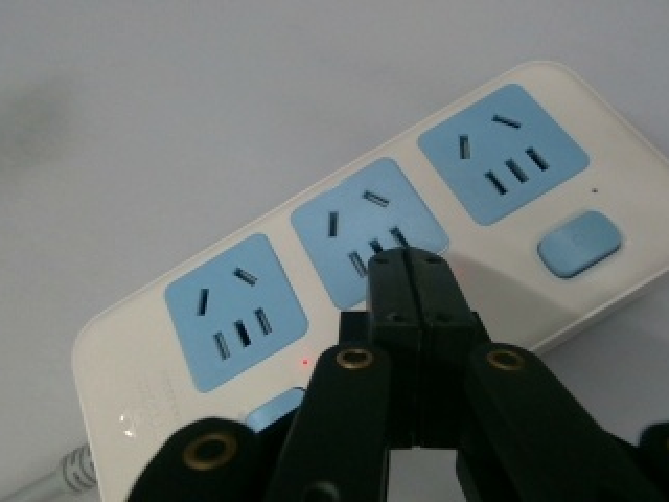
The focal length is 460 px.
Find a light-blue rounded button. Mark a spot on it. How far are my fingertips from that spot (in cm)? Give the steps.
Where the fingertips would meet: at (392, 277), depth ≈ 11.2 cm
Light-blue rounded button: at (580, 243), depth ≈ 10.8 cm
Forward = object depth − fingertip depth = 10.8 − 11.2 = -0.4 cm
Right of the fingertips ≈ 4.4 cm
Down from the fingertips ≈ -0.8 cm
Total distance = √(forward² + right² + down²) = √((-0.4)² + 4.4² + (-0.8)²) = 4.5 cm
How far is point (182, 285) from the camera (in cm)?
12.9
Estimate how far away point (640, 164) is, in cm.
11.2
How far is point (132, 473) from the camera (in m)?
0.112
